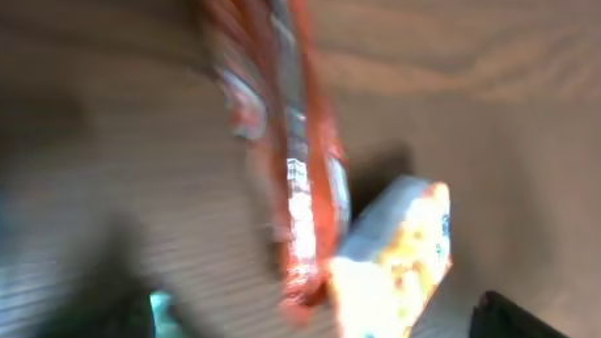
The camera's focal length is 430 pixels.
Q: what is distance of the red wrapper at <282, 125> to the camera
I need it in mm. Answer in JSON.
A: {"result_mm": 149}
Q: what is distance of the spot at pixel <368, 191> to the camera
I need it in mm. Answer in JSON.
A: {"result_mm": 208}
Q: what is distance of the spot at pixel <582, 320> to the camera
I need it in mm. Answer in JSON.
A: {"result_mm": 385}
